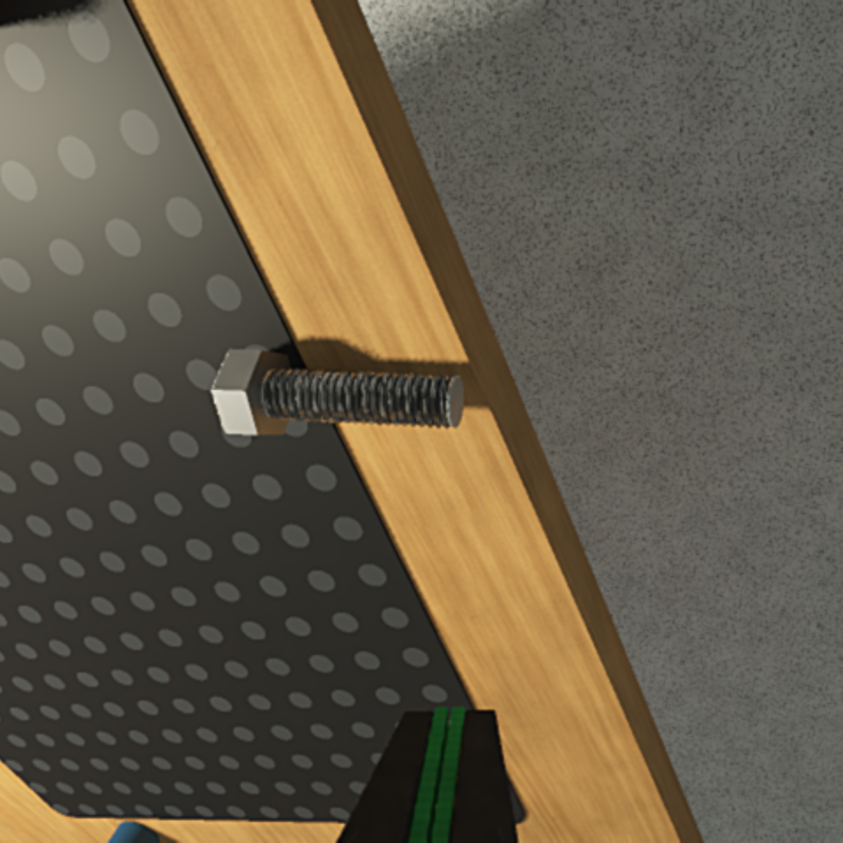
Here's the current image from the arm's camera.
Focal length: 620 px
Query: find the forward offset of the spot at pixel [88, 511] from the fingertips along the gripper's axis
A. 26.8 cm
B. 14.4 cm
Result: B.
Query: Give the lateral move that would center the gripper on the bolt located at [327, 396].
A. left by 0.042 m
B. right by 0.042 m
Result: A.
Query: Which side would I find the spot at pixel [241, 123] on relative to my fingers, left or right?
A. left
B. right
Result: A.
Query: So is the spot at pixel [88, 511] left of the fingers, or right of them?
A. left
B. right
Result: A.
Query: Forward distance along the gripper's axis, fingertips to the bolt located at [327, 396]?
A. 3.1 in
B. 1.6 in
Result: A.
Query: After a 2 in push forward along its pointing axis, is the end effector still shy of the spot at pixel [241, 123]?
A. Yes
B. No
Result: A.
